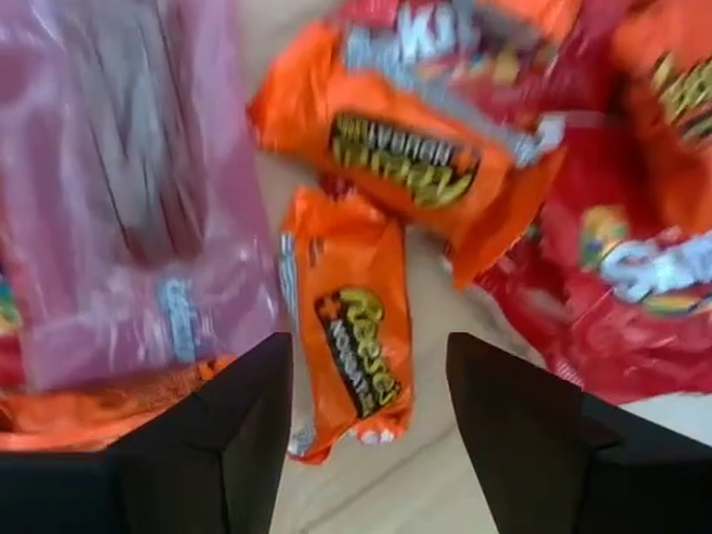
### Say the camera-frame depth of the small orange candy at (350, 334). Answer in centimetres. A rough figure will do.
12 cm

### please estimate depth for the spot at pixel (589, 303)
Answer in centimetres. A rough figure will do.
12 cm

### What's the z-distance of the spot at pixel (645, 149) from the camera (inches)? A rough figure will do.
5 in

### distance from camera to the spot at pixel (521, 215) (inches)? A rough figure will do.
4 in

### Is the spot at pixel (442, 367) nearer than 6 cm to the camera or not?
No

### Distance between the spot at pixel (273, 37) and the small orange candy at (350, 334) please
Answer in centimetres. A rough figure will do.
8 cm

